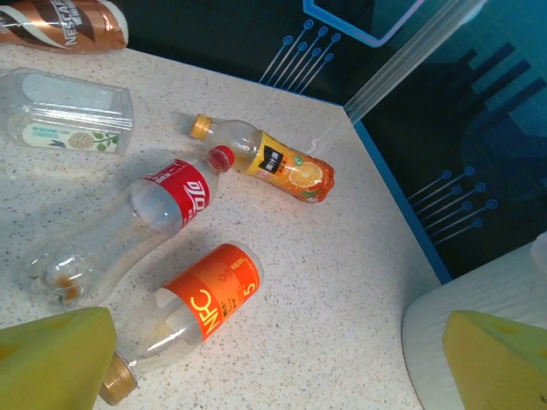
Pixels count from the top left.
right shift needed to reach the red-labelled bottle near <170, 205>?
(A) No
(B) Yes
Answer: (A) No
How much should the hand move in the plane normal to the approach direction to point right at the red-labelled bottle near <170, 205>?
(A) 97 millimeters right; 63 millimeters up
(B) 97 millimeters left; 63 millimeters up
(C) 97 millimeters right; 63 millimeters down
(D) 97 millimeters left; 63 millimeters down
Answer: (D) 97 millimeters left; 63 millimeters down
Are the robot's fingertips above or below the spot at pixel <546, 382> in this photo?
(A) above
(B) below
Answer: (A) above
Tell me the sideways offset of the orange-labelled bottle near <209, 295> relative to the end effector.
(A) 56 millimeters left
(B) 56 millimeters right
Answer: (A) 56 millimeters left
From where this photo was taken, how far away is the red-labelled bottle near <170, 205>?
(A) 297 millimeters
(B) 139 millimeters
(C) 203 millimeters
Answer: (A) 297 millimeters
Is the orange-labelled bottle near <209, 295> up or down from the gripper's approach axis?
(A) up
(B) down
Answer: (B) down
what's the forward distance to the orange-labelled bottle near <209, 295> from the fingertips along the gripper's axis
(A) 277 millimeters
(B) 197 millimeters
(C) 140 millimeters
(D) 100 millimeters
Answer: (C) 140 millimeters
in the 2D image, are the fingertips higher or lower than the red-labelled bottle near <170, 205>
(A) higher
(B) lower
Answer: (B) lower
